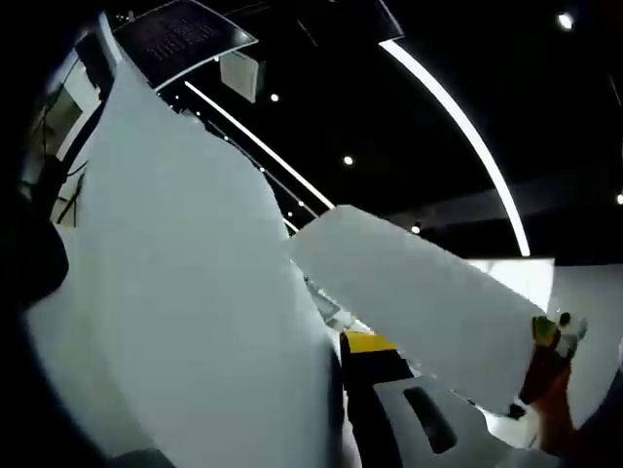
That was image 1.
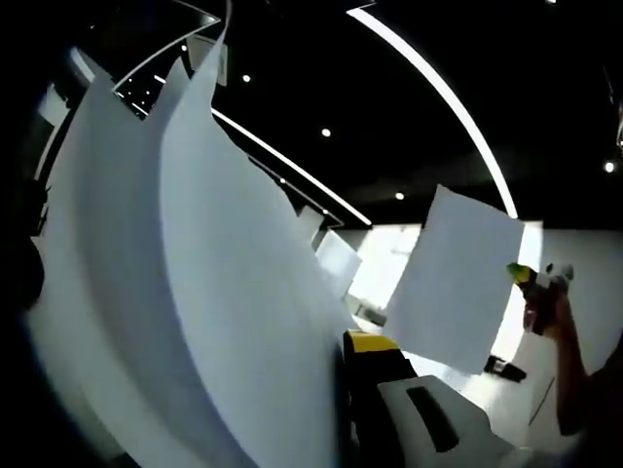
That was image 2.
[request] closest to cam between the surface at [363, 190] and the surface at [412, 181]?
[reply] surface at [412, 181]
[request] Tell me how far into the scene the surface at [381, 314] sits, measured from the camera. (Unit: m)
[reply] 3.0
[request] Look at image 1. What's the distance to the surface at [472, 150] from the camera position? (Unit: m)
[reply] 1.7
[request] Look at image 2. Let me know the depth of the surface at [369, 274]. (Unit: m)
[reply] 4.4
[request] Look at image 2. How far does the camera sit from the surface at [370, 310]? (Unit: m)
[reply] 3.2
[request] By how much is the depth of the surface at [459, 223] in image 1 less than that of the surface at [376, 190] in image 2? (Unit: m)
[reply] 1.1
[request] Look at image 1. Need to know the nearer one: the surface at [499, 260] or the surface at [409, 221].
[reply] surface at [499, 260]
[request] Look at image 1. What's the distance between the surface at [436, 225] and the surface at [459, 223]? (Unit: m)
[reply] 0.5
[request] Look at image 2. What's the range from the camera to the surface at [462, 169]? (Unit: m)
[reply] 2.2
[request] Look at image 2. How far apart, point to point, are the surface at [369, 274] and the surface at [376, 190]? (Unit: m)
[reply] 1.8
